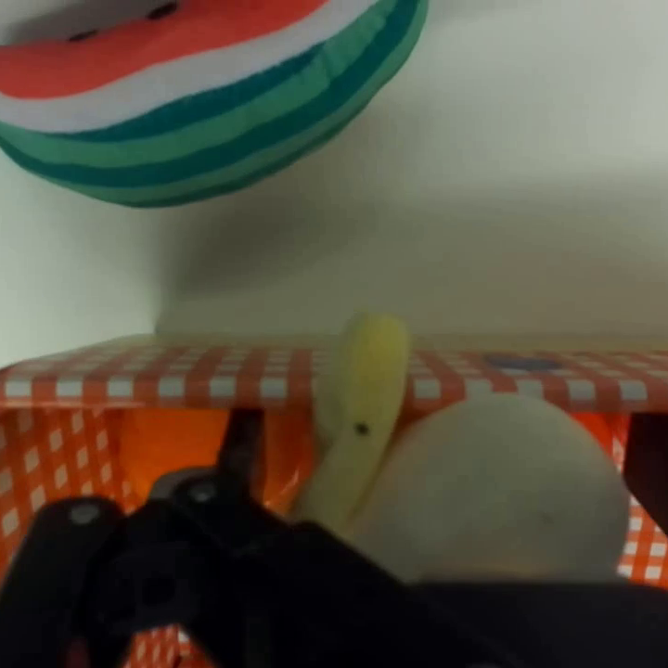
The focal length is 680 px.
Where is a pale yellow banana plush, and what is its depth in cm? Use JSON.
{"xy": [365, 378], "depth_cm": 13.8}
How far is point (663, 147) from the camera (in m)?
0.221
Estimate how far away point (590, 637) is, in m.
0.085
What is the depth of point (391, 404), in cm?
13.9
